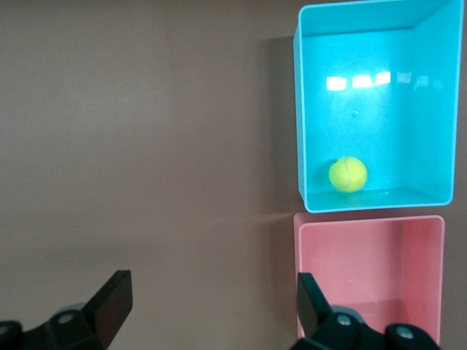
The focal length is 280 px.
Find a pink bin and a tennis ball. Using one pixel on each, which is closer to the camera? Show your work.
Pink bin: pixel (373, 266), depth ≈ 57.4 cm
Tennis ball: pixel (347, 173), depth ≈ 49.9 cm
Comparison: 49.9 < 57.4
Answer: tennis ball
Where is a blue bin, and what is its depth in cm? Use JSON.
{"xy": [378, 62], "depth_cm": 52.5}
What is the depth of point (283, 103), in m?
0.537
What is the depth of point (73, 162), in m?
0.561
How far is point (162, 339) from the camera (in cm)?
61.1
